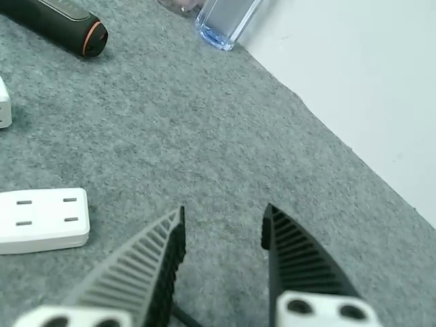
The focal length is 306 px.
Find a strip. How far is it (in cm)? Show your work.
Position in the image: (44, 219)
Opposite edges: (42, 189), (45, 249)
Span in the image = sqrt((45 - 42)^2 + (249 - 189)^2) = 60 px
Actual span: about 3.3 cm
Distance = focal length * actual span / span in the image = 306 * 3.3 / 60 = 16.8 cm
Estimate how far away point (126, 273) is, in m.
0.088
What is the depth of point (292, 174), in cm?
33.8
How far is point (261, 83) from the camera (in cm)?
42.5
